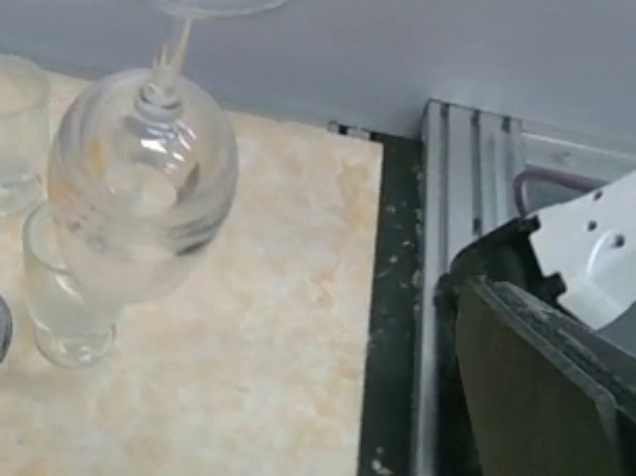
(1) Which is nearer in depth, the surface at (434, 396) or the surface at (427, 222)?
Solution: The surface at (434, 396) is the nearer one.
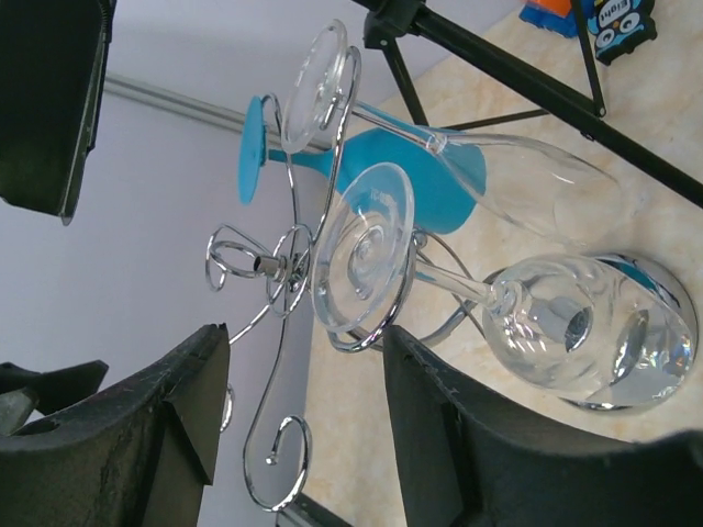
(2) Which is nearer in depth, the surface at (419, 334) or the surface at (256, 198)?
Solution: The surface at (419, 334) is the nearer one.
